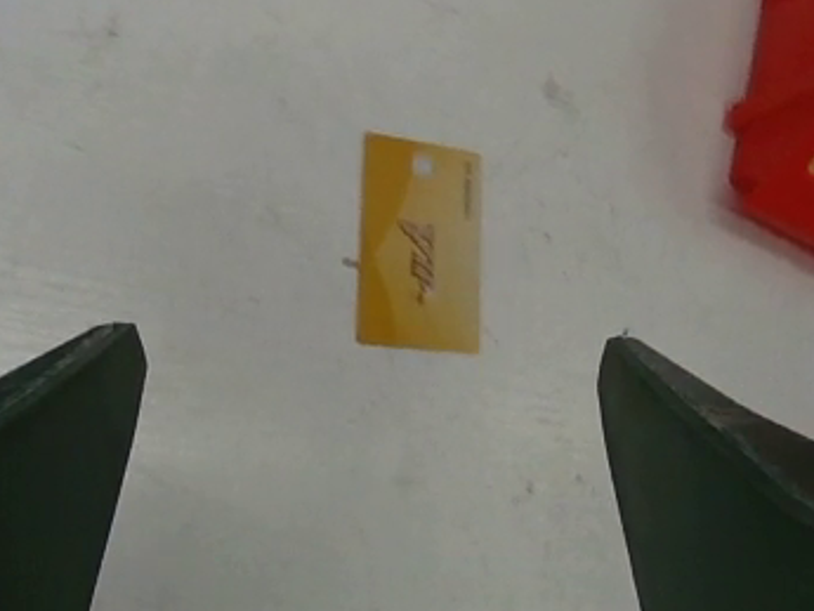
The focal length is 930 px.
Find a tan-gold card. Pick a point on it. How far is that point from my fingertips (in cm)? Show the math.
Where the fingertips would meet: at (367, 353), depth ≈ 14.9 cm
Tan-gold card: at (421, 189), depth ≈ 37.6 cm
Ahead = object depth − fingertip depth = 37.6 − 14.9 = 22.7 cm
Right of the fingertips ≈ 1.4 cm
Down from the fingertips ≈ -4.0 cm
Distance = √(ahead² + right² + down²) = √(22.7² + 1.4² + (-4.0)²) = 23.1 cm
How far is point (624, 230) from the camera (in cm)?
41.6
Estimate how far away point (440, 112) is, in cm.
38.8
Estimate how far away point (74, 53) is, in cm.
32.8
